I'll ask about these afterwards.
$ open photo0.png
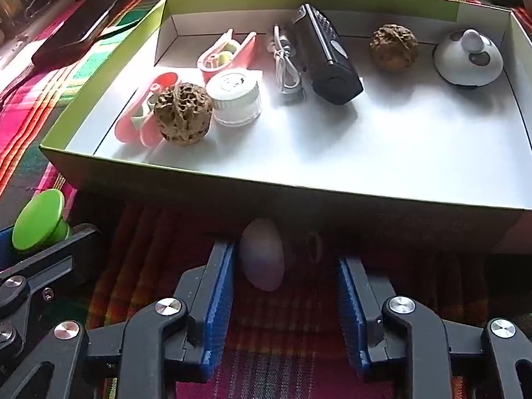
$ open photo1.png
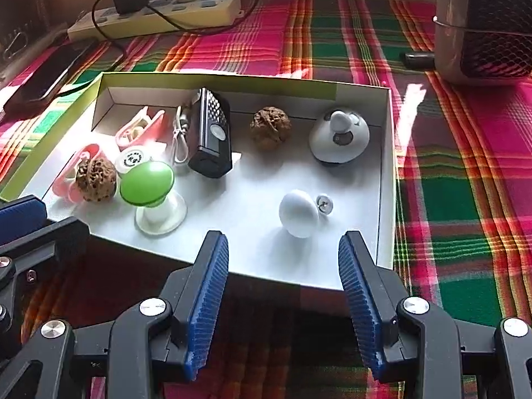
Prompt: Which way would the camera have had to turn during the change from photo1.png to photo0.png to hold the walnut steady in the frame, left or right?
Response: left

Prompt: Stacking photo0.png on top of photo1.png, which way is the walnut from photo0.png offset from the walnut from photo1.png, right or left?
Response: left

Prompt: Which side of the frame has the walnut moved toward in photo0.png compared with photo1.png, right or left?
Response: left

